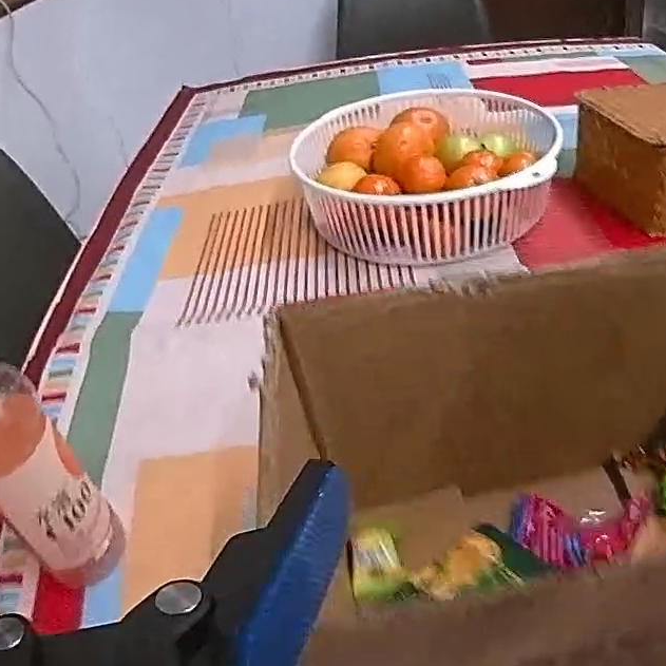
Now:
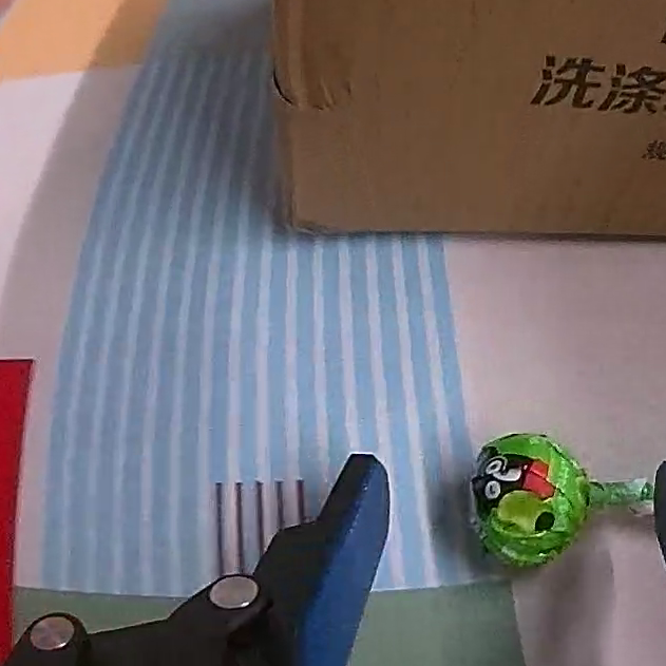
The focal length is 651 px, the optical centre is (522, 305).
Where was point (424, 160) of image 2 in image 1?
out of view
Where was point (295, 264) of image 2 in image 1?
out of view
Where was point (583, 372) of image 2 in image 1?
out of view
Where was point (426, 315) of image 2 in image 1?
out of view
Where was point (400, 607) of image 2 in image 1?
out of view
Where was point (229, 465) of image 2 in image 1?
out of view
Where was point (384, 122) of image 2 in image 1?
out of view
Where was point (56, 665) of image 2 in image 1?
on the gripper
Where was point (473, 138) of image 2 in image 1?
out of view
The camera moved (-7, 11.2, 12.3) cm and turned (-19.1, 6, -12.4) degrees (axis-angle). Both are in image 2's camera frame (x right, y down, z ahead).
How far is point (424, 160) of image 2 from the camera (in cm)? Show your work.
Match in image 1: out of view, so can't triangulate
Depth: about 13.9 cm
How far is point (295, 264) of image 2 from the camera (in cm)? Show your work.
Match in image 1: out of view, so can't triangulate
Depth: about 15.6 cm
